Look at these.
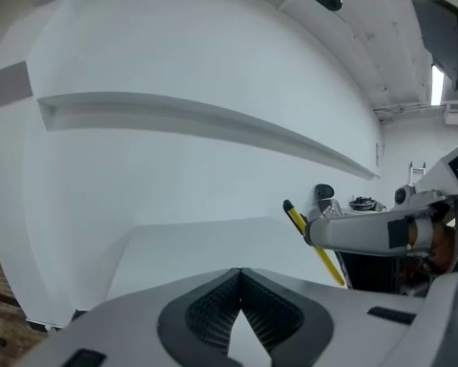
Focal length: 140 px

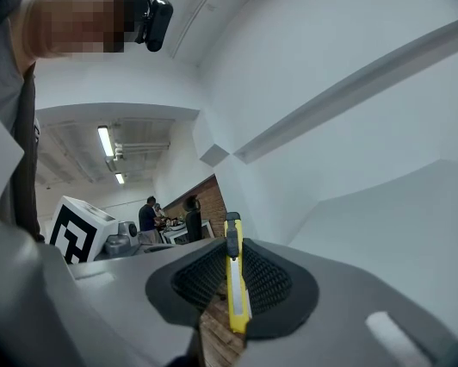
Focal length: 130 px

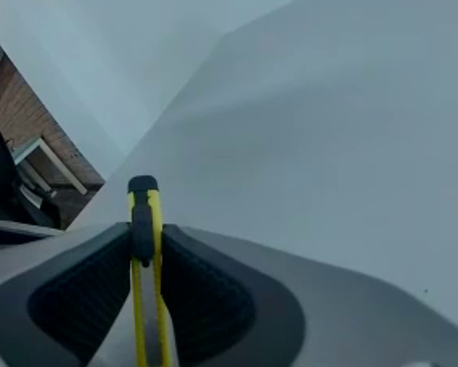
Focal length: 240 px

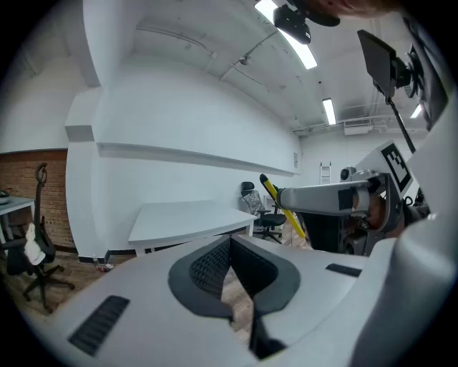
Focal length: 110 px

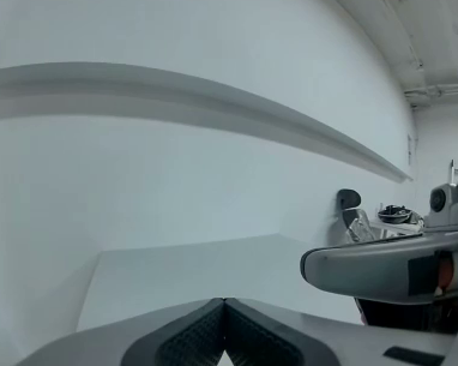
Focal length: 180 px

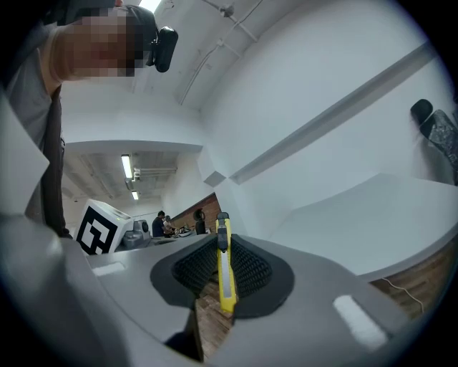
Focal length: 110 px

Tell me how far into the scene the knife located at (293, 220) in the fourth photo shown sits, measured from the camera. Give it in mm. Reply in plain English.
Approximately 134 millimeters.
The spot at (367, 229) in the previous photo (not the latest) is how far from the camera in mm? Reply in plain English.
I'd estimate 1225 millimeters.
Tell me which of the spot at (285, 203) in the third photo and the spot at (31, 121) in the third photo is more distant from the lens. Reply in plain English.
The spot at (31, 121) in the third photo, it's more distant.
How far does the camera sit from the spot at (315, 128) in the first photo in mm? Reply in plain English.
1171 millimeters from the camera.
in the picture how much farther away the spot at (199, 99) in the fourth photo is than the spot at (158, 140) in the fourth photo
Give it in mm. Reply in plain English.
259 millimeters more distance.
